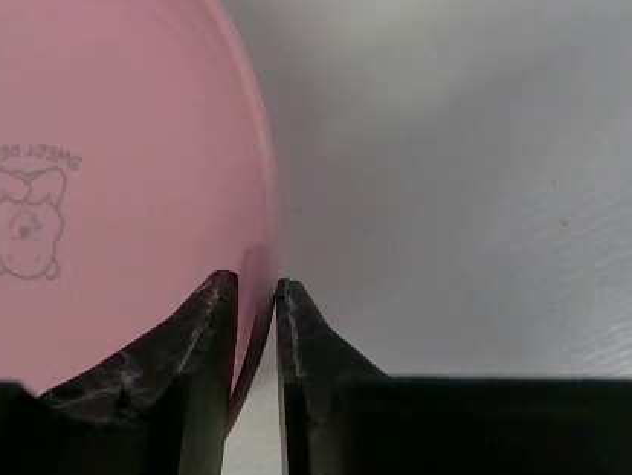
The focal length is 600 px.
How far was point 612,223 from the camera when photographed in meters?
0.211

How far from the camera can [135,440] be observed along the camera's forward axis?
52 millimetres

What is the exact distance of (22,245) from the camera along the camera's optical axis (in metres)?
0.200

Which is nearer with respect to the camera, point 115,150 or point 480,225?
point 115,150

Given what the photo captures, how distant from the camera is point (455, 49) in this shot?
0.679 feet

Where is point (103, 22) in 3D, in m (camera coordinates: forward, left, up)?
(0.185, 0.068, 0.069)

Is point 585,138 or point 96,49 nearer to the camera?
point 96,49

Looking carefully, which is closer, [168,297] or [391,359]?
[168,297]

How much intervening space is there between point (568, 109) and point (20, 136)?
0.187 m

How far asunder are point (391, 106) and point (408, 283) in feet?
0.204

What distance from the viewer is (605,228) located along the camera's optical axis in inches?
8.32

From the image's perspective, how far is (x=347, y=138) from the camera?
21.0 cm

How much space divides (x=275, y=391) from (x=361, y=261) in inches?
2.22

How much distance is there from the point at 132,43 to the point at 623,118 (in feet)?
0.544

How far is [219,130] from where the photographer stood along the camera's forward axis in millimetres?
190

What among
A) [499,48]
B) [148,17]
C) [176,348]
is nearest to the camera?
[176,348]

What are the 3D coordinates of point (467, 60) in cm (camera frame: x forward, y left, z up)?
(20.7, -5.2, 6.1)

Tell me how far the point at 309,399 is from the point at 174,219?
12.7 cm

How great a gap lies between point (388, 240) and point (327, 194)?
0.027m

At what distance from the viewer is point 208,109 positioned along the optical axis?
7.44 inches

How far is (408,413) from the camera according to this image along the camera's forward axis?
0.034 meters

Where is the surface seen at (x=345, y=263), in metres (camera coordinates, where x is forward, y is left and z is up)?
(0.214, -0.010, -0.009)

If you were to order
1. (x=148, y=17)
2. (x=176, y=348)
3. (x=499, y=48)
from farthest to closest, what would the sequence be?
1. (x=499, y=48)
2. (x=148, y=17)
3. (x=176, y=348)
